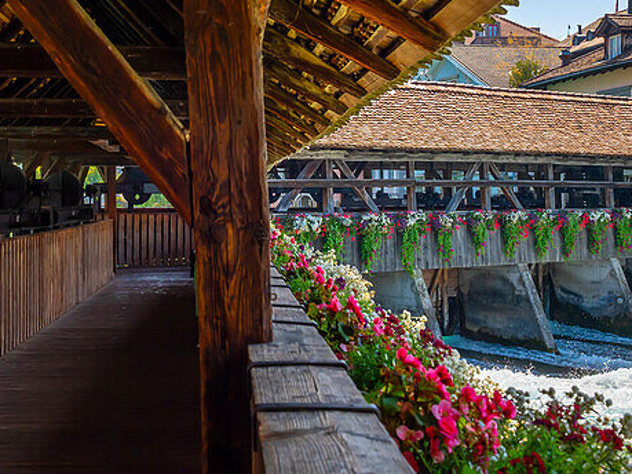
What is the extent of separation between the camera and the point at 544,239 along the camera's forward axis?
16.4 metres

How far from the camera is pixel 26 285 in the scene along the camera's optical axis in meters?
7.51

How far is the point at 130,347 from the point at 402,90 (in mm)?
11751

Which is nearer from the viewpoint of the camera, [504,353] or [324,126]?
[324,126]

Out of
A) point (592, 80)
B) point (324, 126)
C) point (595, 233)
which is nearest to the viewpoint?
point (324, 126)

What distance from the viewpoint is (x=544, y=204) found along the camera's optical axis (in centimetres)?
1835

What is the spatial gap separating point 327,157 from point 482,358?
5.51 m

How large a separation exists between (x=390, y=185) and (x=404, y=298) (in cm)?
222

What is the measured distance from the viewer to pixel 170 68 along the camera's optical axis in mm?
5877

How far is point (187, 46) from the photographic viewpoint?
2203mm

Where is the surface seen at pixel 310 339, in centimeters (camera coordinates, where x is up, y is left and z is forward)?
(-30, 2, 237)

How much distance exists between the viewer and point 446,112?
16902mm

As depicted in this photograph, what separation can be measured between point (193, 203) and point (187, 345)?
4931 mm

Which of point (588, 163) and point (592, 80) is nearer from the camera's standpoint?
point (588, 163)

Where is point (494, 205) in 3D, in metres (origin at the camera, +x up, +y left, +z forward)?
(0.82, -4.40, 19.61)

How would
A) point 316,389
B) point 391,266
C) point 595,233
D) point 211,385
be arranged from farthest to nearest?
point 595,233 > point 391,266 > point 211,385 > point 316,389

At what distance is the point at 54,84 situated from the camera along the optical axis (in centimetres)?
1083

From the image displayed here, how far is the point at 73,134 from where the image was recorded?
10.7 meters

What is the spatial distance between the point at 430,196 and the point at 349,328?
16938 mm

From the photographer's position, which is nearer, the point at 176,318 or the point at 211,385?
the point at 211,385

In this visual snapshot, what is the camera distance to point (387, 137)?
15.0m

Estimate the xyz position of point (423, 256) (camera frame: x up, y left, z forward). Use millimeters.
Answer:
(-342, -1982, 14784)

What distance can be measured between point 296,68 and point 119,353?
9.54ft
